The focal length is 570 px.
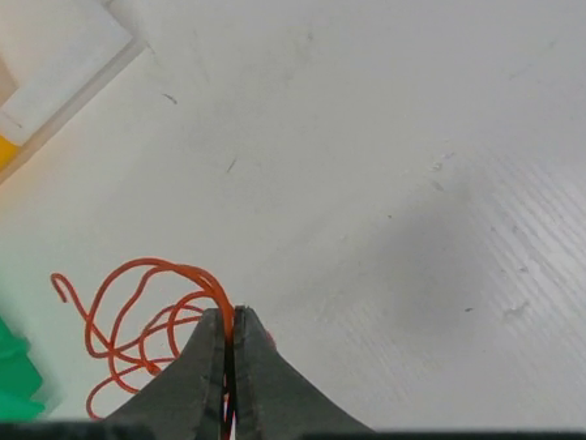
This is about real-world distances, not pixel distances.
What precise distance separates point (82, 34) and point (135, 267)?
16.5 cm

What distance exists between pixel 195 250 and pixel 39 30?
22.3 centimetres

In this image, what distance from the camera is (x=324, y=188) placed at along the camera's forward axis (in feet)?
1.20

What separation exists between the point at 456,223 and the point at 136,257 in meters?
0.22

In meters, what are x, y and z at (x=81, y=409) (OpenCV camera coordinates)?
(-0.162, 0.144, 0.407)

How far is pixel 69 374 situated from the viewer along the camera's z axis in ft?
1.35

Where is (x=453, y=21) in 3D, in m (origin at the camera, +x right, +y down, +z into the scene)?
(0.093, -0.118, 0.350)

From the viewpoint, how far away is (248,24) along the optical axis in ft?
1.27

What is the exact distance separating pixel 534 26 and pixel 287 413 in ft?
1.06

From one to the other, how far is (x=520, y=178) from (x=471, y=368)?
0.371 feet

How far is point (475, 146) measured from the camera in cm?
34.2

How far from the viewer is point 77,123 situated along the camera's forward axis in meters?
0.42

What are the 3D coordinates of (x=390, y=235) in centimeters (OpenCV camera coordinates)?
(5.8, 0.9, 35.3)

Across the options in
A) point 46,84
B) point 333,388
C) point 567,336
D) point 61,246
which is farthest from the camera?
point 61,246

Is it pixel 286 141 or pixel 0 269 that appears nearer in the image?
pixel 286 141

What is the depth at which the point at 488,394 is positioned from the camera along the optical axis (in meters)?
0.33

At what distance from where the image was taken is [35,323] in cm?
42.3

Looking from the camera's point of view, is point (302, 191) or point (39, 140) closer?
point (302, 191)

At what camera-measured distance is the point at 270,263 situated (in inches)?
14.70

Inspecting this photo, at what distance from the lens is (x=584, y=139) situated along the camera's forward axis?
32.7cm

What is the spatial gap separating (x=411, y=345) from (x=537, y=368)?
69mm

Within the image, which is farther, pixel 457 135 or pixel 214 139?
pixel 214 139

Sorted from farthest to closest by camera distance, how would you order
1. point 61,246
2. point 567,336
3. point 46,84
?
1. point 61,246
2. point 46,84
3. point 567,336
